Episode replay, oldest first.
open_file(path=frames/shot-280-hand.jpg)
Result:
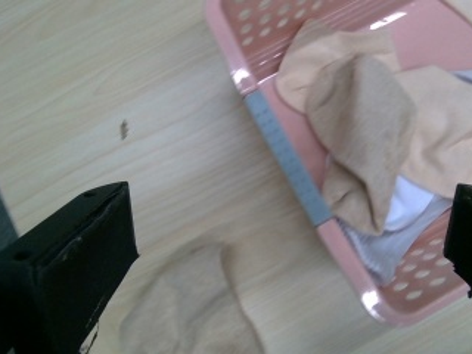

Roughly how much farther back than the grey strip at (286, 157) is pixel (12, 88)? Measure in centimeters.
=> Around 11.1 cm
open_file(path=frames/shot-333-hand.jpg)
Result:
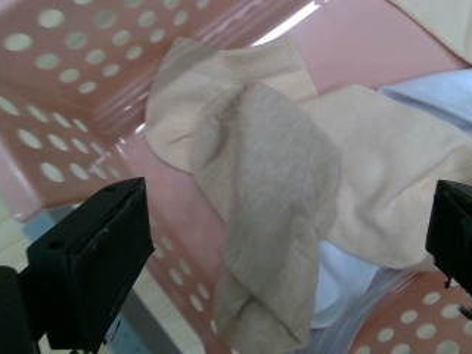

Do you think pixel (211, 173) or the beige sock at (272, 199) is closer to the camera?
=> The beige sock at (272, 199)
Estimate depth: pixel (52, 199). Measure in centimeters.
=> Around 11.2 cm
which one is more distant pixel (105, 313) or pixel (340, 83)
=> Pixel (340, 83)
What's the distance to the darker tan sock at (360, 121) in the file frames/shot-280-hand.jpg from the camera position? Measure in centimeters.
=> Around 20.1 cm
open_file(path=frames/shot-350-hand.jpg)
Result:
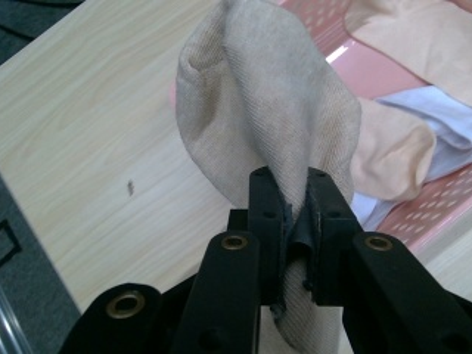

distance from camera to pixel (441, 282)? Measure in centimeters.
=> Around 27.5 cm
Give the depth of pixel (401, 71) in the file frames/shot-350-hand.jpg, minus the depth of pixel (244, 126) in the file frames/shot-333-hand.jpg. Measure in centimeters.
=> 15.7 cm
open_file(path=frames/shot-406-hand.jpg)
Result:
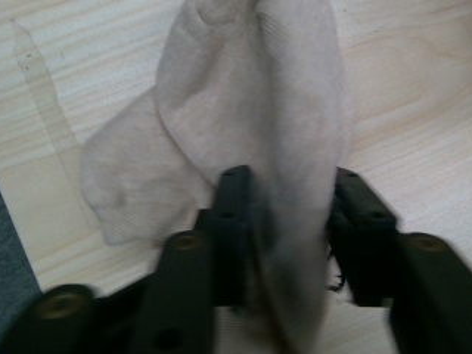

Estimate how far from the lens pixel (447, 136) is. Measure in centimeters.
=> Around 12.6 cm
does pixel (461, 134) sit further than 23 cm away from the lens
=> No
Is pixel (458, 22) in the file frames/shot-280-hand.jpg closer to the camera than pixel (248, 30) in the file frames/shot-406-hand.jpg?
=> No
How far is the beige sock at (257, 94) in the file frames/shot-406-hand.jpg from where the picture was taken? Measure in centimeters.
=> Around 10.7 cm
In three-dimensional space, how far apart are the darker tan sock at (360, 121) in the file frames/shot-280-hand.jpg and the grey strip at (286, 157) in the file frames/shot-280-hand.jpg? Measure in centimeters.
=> Around 6.8 cm
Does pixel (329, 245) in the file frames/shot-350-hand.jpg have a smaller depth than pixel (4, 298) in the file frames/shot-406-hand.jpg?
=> Yes
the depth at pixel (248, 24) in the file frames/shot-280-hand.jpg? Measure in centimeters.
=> Around 22.0 cm
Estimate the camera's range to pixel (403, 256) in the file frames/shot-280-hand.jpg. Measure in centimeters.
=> Around 21.8 cm
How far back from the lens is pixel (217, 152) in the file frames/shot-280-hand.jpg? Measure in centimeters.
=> Around 25.6 cm
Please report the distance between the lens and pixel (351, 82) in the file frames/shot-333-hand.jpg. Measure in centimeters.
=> Around 18.1 cm
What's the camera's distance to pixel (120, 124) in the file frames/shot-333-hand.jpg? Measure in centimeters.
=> Around 18.8 cm
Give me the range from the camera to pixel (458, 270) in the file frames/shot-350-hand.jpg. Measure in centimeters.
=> Around 27.3 cm
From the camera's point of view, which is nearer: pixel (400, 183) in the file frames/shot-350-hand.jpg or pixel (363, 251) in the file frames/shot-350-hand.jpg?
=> Pixel (363, 251) in the file frames/shot-350-hand.jpg
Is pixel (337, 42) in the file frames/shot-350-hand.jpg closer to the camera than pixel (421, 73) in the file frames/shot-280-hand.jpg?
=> No
